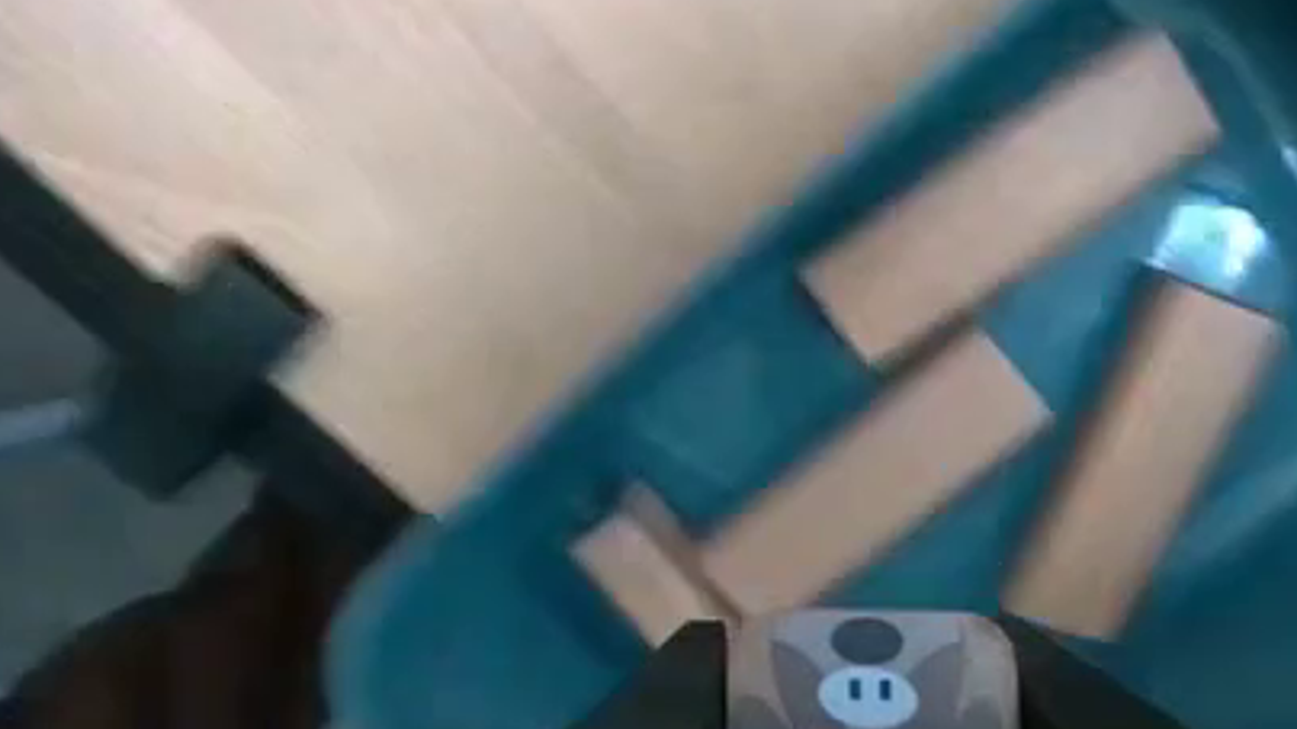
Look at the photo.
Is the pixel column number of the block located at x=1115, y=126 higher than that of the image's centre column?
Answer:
yes
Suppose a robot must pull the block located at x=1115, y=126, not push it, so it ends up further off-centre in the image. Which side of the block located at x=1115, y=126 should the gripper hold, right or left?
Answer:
right
